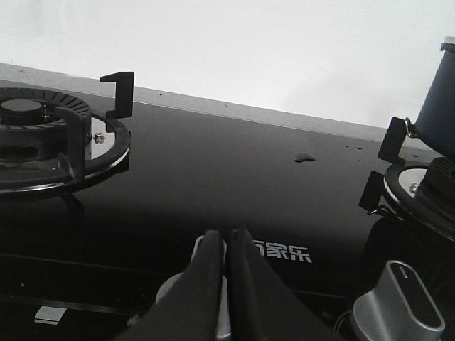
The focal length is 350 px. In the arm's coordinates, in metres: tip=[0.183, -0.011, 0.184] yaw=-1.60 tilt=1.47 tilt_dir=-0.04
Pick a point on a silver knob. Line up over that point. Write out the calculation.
Silver knob: pixel (399, 307)
Where the gripper would land: below the picture
Offset right in the picture ≈ 0.088 m
Offset up in the picture ≈ 0.027 m
Picture right, in the arm's axes = (cos(yaw), sin(yaw)) = (cos(-1.60), sin(-1.60)) = (-0.029, -1.000)
Picture up, in the arm's axes = (-sin(yaw), cos(yaw)) = (1.000, -0.029)
Move = offset right * picture right + offset up * picture up = 0.088 * (-0.029, -1.000) + 0.027 * (1.000, -0.029) = (0.024, -0.089) m
Target = tip + move = (0.183, -0.011) + (0.024, -0.089) = (0.207, -0.100) m
Distance to move = sqrt(0.024^2 + (-0.089)^2) = 0.092 m
Lined up already (within 0.02 m)? 0.092 >= 0.02, so no
